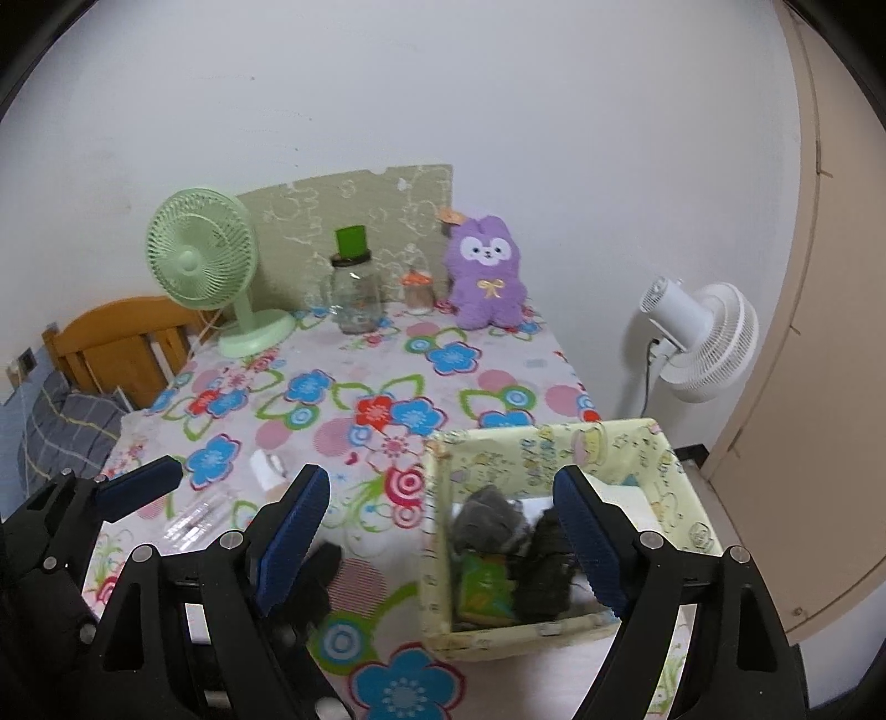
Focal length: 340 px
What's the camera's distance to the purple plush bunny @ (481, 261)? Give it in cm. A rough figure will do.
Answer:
Roughly 56 centimetres.
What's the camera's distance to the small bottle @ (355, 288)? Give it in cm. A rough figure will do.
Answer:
Roughly 54 centimetres.
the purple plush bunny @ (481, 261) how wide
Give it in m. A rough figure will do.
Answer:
About 0.12 metres, judging by the image.
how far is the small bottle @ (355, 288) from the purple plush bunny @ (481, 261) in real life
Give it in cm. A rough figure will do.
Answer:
It comes to 22 centimetres.
